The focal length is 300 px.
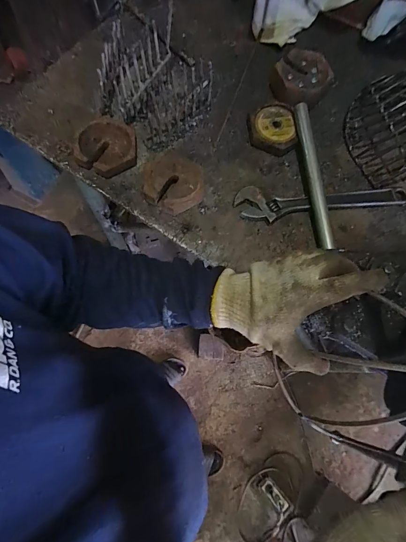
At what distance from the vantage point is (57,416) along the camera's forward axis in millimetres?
209

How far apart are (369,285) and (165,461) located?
0.835ft

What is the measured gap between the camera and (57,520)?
186 mm

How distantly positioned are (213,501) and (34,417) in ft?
4.132

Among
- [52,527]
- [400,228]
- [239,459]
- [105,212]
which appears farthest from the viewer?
[239,459]

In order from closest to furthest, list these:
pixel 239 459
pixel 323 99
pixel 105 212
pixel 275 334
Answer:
pixel 275 334 < pixel 323 99 < pixel 105 212 < pixel 239 459

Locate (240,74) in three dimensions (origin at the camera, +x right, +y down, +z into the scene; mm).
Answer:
(75, -395, 608)

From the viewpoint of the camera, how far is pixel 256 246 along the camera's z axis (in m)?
0.498

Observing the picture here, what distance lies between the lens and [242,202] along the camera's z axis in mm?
511

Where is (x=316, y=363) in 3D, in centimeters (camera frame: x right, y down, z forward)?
(11.7, 9.5, 31.0)

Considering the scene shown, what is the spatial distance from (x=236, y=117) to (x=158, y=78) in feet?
0.535

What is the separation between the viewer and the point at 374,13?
23.83 inches

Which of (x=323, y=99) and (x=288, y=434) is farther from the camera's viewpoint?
(x=288, y=434)

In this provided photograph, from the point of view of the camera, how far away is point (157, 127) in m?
0.553

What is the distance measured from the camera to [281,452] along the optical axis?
3.912ft

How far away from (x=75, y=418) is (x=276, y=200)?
42.8cm

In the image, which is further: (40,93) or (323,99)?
(323,99)

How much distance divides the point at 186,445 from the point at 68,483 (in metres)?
0.160

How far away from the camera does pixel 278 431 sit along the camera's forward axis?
3.989 feet

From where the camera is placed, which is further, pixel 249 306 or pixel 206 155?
pixel 206 155

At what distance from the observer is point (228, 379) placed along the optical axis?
1.276 metres

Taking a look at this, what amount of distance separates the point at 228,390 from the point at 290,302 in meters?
1.069

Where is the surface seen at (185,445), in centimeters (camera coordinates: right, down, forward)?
(-1.9, 19.3, 33.4)
